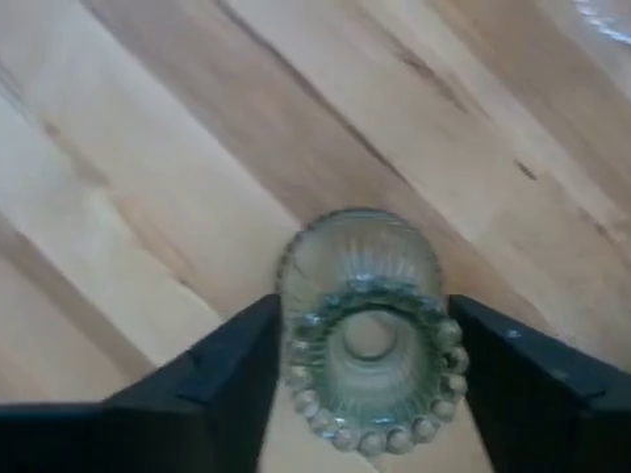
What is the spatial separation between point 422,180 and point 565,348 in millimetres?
115

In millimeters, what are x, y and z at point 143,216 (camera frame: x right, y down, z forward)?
(-74, -9, 187)

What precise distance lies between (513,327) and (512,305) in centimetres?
10.9

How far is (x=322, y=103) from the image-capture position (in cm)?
18.0

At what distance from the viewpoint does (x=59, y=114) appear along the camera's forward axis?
0.612ft

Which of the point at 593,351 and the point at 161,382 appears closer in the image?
the point at 161,382

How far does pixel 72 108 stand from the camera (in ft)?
0.610

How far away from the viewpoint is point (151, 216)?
0.187 meters

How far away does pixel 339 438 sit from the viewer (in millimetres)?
86

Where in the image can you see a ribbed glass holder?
(362, 333)

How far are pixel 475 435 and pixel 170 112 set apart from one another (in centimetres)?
19.3

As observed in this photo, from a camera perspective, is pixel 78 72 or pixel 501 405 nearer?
pixel 501 405

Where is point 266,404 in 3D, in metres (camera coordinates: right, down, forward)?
(-0.010, 0.035, 0.089)

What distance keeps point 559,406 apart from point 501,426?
0.064 ft

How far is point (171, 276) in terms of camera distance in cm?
18.8

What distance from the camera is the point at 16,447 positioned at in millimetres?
36

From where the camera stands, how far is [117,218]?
18.8cm
